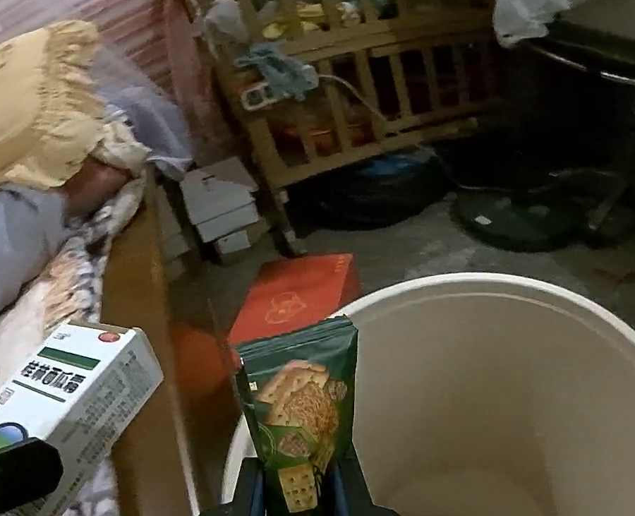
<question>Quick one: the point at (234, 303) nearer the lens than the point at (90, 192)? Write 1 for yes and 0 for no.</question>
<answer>0</answer>
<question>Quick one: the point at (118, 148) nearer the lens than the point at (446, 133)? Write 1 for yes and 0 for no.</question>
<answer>1</answer>
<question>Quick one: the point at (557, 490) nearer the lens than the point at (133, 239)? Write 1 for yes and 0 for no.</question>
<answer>1</answer>
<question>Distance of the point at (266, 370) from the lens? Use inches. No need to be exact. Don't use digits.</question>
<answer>Four inches</answer>
